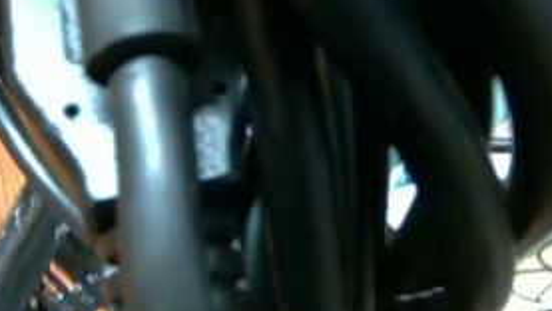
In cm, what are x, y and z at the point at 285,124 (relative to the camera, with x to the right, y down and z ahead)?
(0.1, -0.3, 7.0)

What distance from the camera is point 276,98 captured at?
0.230 ft

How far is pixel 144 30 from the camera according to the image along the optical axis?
0.065 meters

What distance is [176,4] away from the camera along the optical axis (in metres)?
0.066

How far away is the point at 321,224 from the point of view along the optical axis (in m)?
0.071

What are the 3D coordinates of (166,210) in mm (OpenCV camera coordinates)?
(-10, 5, 60)

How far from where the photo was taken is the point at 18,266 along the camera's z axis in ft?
0.532

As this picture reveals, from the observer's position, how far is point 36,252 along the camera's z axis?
16.2 cm

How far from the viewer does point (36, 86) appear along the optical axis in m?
0.072

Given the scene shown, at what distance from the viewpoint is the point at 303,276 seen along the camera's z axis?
2.89 inches

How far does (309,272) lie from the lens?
0.073 meters

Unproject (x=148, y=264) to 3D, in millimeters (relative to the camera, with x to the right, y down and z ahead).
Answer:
(-11, 9, 59)
